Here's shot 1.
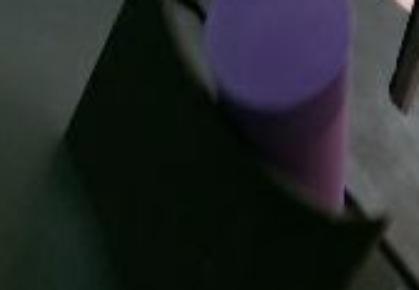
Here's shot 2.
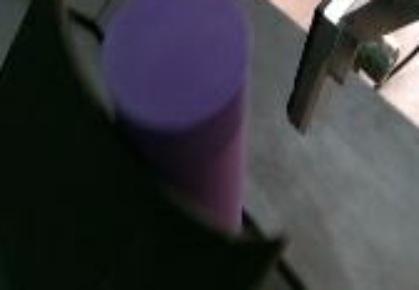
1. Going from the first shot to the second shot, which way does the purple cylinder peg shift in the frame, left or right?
left
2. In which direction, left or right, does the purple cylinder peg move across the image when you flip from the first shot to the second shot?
left
